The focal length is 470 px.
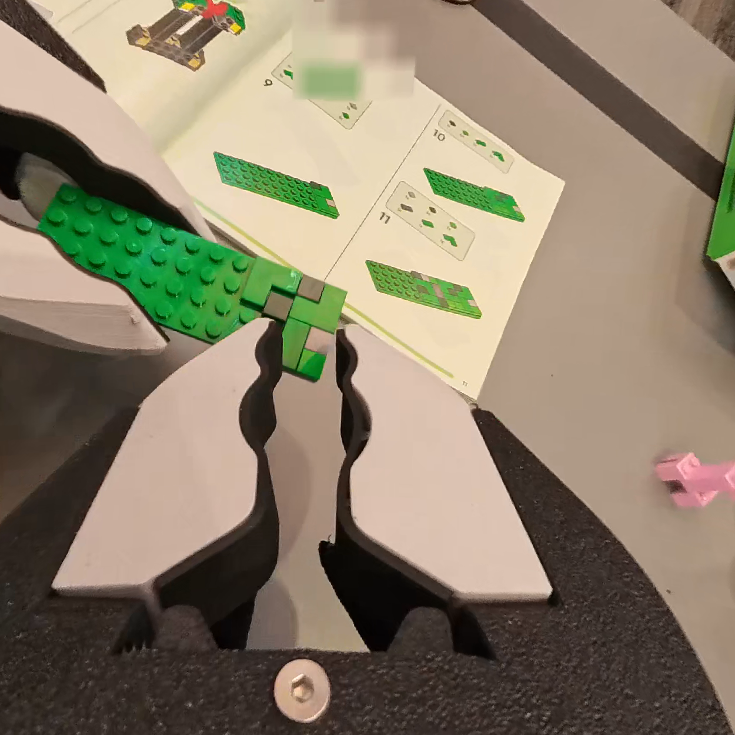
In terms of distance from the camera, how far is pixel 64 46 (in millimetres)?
128

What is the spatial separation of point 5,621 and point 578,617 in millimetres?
72

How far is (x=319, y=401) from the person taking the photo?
0.716ft

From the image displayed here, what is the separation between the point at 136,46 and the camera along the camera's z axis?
21.6 centimetres

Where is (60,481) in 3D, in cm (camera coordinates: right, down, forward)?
(-5.1, 1.9, 7.1)

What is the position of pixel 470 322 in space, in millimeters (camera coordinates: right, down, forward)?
(52, -25, 266)

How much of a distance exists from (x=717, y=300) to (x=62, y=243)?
0.401 meters

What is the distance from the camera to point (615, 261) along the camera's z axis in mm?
332

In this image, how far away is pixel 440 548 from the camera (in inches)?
2.75

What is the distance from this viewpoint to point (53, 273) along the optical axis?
4.39 inches

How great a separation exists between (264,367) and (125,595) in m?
0.056

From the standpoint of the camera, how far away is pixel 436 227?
0.278 meters

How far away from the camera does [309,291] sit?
153 mm

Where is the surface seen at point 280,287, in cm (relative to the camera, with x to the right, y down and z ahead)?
(-3.0, -2.6, 15.0)

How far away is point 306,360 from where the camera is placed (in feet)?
0.484

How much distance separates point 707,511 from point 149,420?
0.318 meters
